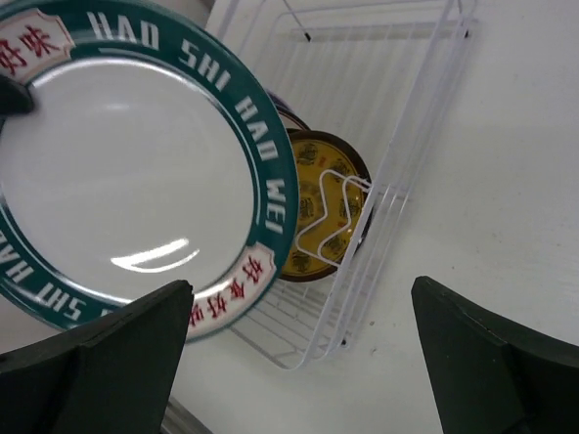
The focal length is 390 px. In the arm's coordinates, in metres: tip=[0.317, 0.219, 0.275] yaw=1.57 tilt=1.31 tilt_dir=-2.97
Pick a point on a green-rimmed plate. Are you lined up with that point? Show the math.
Green-rimmed plate: at (149, 175)
Spot straight below the gripper: (468, 343)
Offset right in the image ≈ -0.088 m
Offset up in the image ≈ 0.072 m
Image right, in the arm's axes = (cos(yaw), sin(yaw)) = (cos(1.57), sin(1.57)) = (0.001, 1.000)
Image up, in the arm's axes = (-sin(yaw), cos(yaw)) = (-1.000, 0.001)
Move = offset right × image right + offset up × image up = -0.088 × (0.001, 1.000) + 0.072 × (-1.000, 0.001) = (-0.072, -0.088) m
New position = tip + move = (0.317, 0.219) + (-0.072, -0.088) = (0.245, 0.131) m
Length of the move = √((-0.072)² + (-0.088)²) = 0.114 m
Lined up (within 0.02 m)? 0.114 ≥ 0.02, so no
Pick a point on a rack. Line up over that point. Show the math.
Rack: at (366, 72)
Spot straight below the gripper: (468, 343)
Offset right in the image ≈ -0.067 m
Offset up in the image ≈ 0.335 m
Image right, in the arm's axes = (cos(yaw), sin(yaw)) = (cos(1.57), sin(1.57)) = (0.001, 1.000)
Image up, in the arm's axes = (-sin(yaw), cos(yaw)) = (-1.000, 0.001)
Move = offset right × image right + offset up × image up = -0.067 × (0.001, 1.000) + 0.335 × (-1.000, 0.001) = (-0.335, -0.067) m
New position = tip + move = (0.317, 0.219) + (-0.335, -0.067) = (-0.018, 0.152) m
Length of the move = √((-0.335)² + (-0.067)²) = 0.342 m
Lined up to begin with (within 0.02 m)? 0.342 ≥ 0.02, so no
